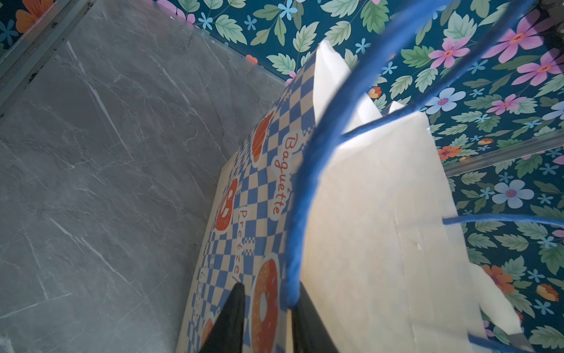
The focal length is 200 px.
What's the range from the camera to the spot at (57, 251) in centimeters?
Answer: 23.0 cm.
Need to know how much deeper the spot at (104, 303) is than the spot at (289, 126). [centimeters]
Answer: 11.7 cm.
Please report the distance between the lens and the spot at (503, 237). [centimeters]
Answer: 72.3 cm.
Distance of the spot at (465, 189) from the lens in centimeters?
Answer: 82.6 cm.
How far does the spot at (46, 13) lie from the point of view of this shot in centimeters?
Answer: 33.4 cm.
